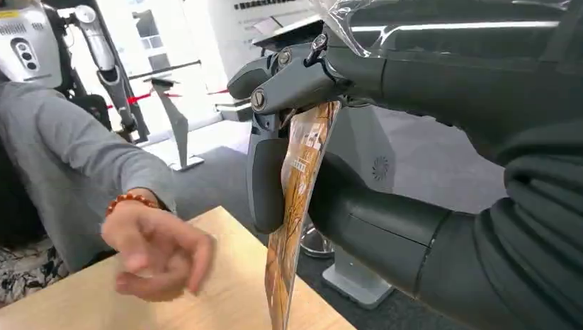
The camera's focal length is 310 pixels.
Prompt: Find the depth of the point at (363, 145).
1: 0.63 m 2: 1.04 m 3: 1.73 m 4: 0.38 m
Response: 2

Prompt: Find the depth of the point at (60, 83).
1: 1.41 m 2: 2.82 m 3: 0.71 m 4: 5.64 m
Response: 1

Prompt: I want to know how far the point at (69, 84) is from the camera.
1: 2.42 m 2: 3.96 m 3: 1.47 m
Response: 3

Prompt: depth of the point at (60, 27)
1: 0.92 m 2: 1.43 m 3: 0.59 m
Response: 2

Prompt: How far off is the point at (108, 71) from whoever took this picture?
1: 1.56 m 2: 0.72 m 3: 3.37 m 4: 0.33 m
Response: 1

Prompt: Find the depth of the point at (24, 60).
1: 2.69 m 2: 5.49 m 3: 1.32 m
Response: 3

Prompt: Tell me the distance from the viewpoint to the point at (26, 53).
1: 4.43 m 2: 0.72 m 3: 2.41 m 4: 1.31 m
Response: 4

